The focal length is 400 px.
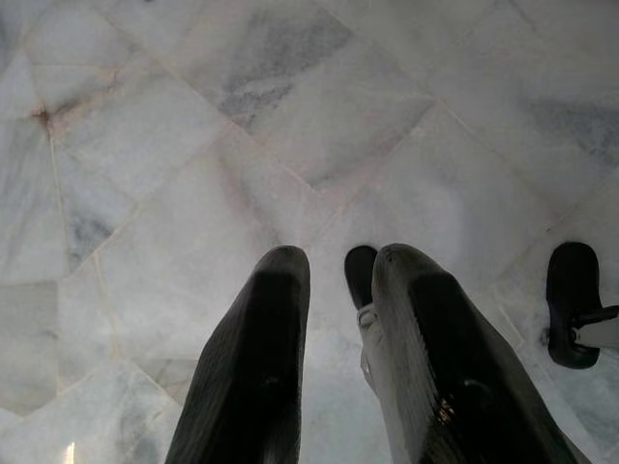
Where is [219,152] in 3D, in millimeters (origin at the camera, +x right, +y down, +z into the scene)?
(-167, -141, 704)

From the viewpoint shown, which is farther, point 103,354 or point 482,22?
point 103,354

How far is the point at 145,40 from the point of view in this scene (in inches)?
28.53

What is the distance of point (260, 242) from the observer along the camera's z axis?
27.34 inches

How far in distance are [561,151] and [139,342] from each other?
2.631ft

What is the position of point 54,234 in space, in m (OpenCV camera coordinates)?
(-0.492, 0.006, 0.748)

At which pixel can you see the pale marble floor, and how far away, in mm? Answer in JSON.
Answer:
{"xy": [175, 145], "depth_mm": 714}

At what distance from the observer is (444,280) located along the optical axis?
0.244ft

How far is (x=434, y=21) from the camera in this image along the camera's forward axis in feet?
2.159

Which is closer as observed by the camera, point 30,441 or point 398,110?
point 398,110

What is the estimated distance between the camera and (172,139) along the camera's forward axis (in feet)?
2.347

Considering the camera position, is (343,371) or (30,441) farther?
(30,441)

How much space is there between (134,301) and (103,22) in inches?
20.79

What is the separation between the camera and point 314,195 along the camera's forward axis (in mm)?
681

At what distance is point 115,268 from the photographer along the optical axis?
73.1cm

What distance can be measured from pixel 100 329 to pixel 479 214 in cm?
71.2

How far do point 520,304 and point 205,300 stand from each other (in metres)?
0.537

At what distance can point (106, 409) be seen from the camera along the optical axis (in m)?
0.736
